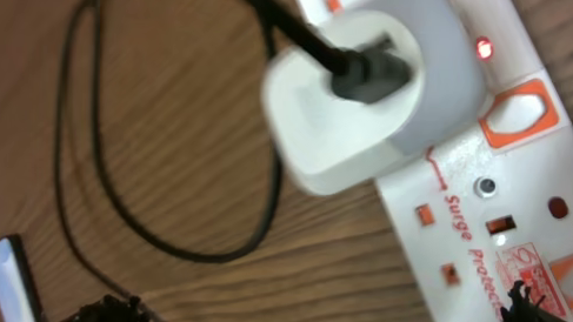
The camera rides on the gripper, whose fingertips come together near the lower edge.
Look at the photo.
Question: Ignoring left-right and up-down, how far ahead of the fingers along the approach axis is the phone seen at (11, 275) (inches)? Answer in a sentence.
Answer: Moving straight along its axis, the tool tip reaches the level of the phone seen at (11, 275) after 9 inches.

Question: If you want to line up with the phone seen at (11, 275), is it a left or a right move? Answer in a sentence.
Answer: To reach the phone seen at (11, 275), the hand has to go left.

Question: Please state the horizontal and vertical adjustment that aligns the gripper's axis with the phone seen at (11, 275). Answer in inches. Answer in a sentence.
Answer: The in-plane displacement from the gripper axis to the phone seen at (11, 275) amounts to 12 inches left and 7 inches down.

